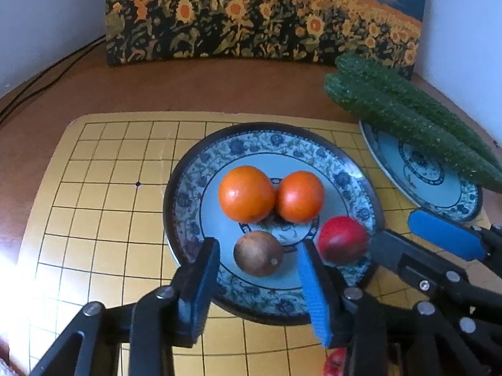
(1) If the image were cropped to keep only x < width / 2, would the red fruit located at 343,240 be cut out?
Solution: Yes.
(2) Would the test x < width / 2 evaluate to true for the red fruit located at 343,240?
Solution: No.
